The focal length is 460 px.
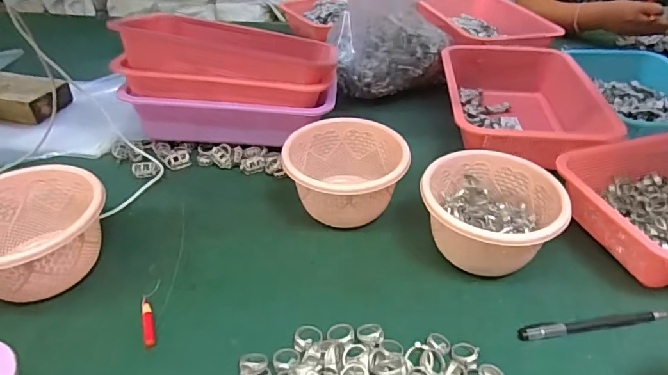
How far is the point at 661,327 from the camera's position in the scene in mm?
437

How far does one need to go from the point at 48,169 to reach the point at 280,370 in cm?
34.6

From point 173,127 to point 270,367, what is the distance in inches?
15.64

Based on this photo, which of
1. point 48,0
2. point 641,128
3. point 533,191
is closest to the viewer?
point 533,191

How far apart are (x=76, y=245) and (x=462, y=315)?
0.390m

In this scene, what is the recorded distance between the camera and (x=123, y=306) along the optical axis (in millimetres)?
469

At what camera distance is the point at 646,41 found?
3.367 ft

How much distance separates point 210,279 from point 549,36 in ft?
2.543

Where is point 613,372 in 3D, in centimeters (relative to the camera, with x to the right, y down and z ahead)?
(25.1, 16.6, 41.0)

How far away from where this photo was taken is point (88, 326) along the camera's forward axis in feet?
1.480

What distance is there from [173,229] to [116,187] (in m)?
0.120

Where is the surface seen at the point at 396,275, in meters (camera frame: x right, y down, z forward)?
(0.069, 0.096, 0.502)

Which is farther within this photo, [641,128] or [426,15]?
[426,15]

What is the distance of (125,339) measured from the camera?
0.439 meters

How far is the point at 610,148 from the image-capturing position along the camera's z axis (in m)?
0.571

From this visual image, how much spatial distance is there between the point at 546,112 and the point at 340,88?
0.365 metres

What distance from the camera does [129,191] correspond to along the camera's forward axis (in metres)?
0.619

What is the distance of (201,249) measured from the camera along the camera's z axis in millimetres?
539

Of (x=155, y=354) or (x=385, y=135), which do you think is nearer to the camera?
(x=155, y=354)

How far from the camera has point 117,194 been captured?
60.9 cm

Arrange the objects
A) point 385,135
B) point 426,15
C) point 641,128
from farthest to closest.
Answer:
point 426,15, point 641,128, point 385,135

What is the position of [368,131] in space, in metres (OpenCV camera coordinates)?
(0.046, -0.075, 0.603)

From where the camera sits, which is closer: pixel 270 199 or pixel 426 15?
pixel 270 199
